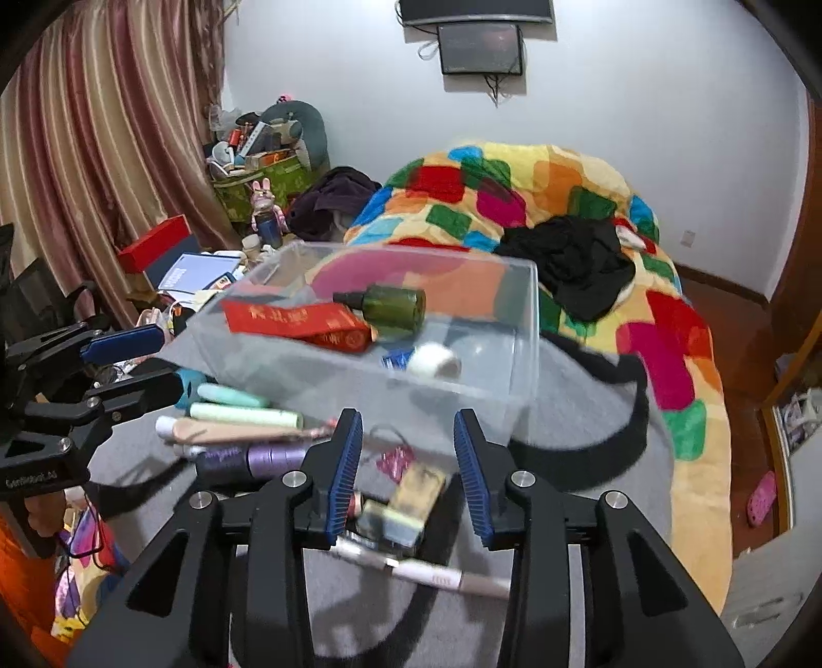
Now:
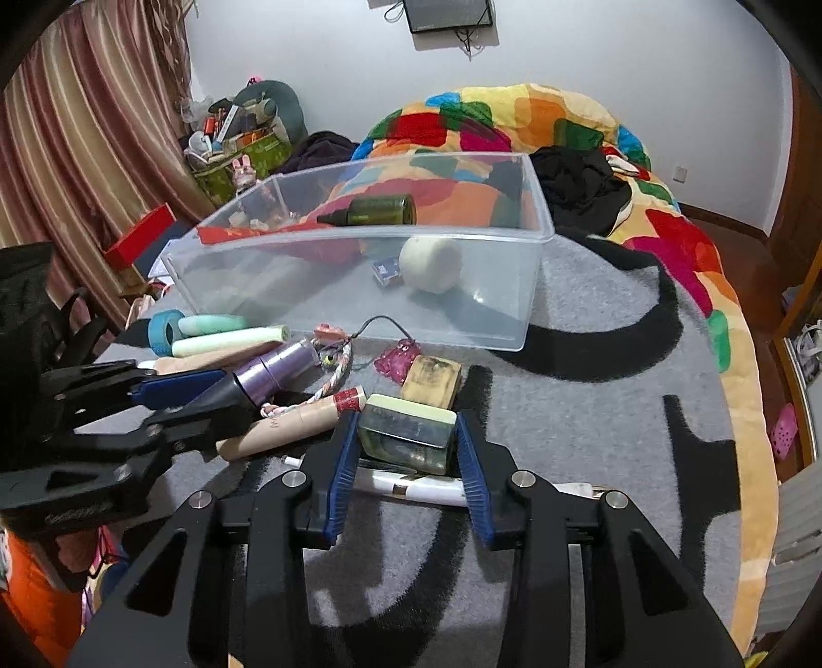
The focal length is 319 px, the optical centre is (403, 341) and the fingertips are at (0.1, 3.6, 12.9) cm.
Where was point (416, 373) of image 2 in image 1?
[409, 479]
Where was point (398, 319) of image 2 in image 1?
[399, 427]
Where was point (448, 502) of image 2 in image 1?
[423, 581]
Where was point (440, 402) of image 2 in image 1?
[424, 508]
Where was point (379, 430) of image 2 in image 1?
[371, 529]
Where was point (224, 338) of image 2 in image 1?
[242, 414]
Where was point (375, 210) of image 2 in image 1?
[388, 298]
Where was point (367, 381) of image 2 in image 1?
[368, 474]
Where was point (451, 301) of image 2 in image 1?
[446, 407]
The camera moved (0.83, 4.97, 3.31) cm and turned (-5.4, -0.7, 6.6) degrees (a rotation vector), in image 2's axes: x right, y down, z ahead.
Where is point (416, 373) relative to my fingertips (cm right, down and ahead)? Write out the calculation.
Match in image 1: (409, 479)
Lens distortion: too large to triangulate
Depth ≈ 15.3 cm
Right of the camera = (x − centre x) × depth ÷ focal length = (416 − 403) × 15.3 ÷ 319 = 0.6 cm
Down from the camera = (y − centre y) × depth ÷ focal length = (373 − 341) × 15.3 ÷ 319 = 1.5 cm
Offset = (right, down, depth) − fingertips = (0.6, 1.5, 15.3) − (0.1, 3.6, 12.9) = (0.5, -2.1, 2.4) cm
Between the fingers? no
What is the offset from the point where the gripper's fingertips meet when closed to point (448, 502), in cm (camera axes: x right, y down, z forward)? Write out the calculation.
Match in image 1: (423, 581)
Lens distortion: too large to triangulate
Depth ≈ 11.0 cm
Right of the camera ≈ 1.7 cm
Down from the camera ≈ 6.2 cm
Offset = (right, down, depth) − fingertips = (1.7, 6.2, 11.0) − (0.1, 3.6, 12.9) = (1.6, 2.6, -1.9) cm
Between the fingers? no
